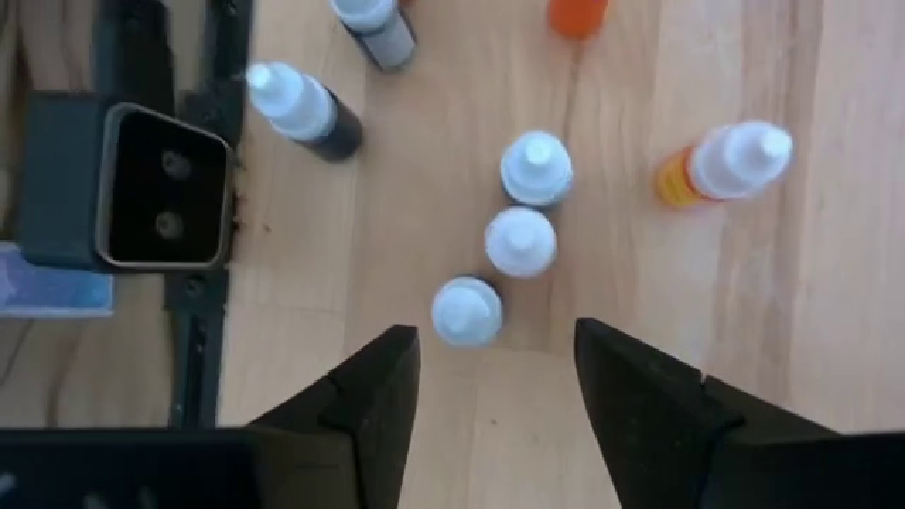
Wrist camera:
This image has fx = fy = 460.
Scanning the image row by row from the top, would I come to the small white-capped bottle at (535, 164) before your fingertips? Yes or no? Yes
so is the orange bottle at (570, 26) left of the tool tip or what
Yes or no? No
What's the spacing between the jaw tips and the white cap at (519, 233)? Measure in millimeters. Approx. 24 millimeters
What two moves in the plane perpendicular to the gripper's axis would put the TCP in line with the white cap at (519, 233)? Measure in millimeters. 5 millimeters to the right and 23 millimeters up
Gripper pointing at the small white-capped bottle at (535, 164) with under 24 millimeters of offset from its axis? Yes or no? No
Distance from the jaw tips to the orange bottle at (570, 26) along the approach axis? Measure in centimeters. Approx. 6.0 centimeters
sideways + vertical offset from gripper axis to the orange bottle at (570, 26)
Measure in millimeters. 25 millimeters to the right and 73 millimeters up
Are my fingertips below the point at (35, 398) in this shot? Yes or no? No
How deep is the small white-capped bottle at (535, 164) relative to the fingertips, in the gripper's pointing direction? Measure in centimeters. Approx. 1.0 centimeters
